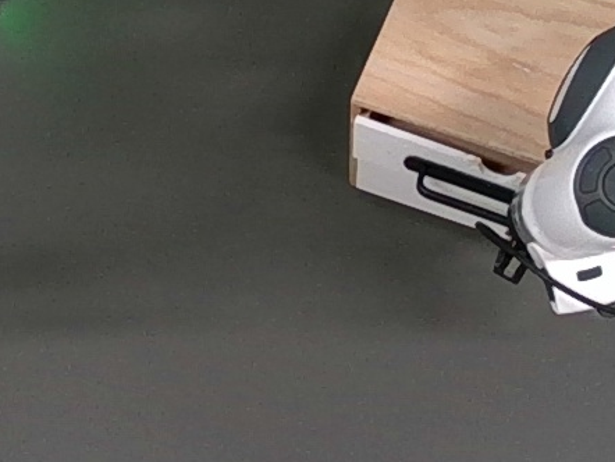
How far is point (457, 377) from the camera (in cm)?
106.7
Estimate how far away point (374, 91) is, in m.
0.961
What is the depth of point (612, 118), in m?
0.622
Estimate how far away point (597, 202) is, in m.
0.610
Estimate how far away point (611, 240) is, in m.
0.622
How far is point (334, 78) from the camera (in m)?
1.205
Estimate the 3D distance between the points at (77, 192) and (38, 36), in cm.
25.1
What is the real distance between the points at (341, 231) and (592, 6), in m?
0.385
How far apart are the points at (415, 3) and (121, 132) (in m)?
0.428
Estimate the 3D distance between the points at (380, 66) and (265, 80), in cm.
27.6
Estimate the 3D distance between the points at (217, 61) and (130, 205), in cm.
23.3
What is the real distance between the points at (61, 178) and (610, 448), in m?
0.749
